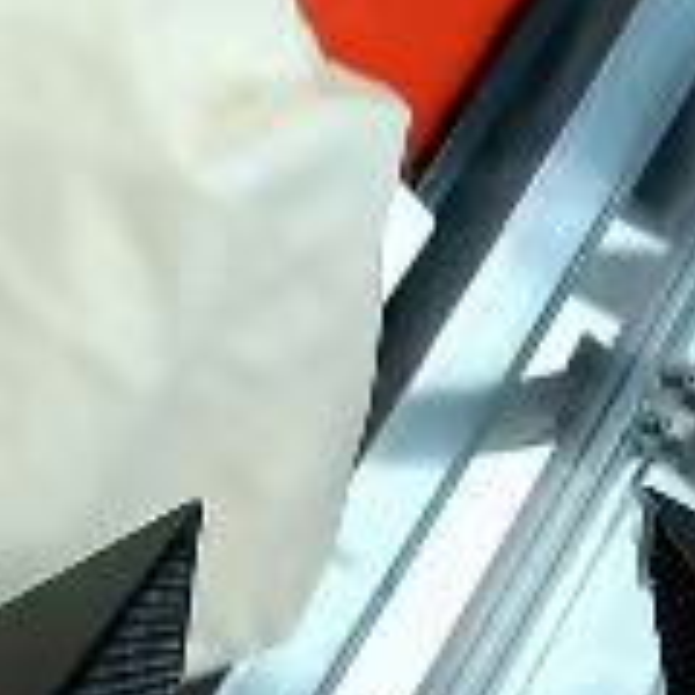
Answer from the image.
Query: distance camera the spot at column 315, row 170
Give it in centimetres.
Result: 37.7 cm
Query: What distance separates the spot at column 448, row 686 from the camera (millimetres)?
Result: 467 mm
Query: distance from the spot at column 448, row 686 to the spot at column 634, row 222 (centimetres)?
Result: 17.3 cm
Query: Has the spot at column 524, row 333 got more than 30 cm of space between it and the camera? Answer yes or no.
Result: Yes
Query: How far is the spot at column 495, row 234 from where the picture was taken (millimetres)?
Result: 440 mm
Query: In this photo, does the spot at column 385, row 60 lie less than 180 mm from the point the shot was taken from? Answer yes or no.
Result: No
